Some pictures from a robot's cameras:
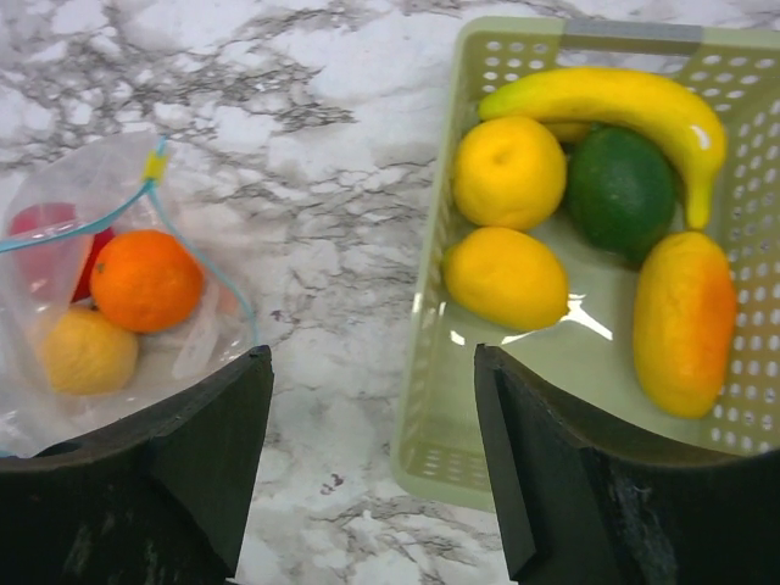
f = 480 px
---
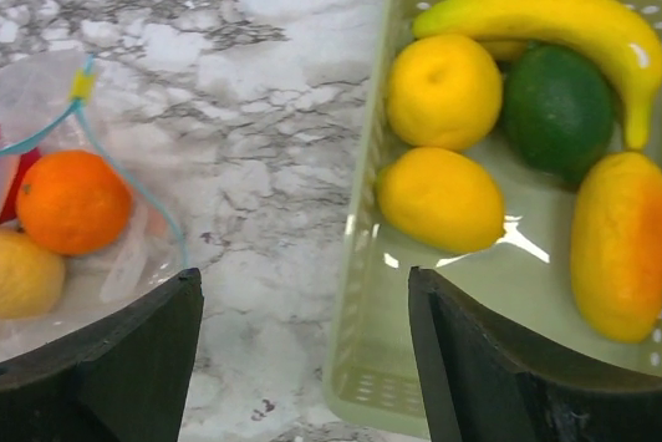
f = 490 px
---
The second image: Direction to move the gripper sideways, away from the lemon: right.
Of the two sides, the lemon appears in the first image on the left.
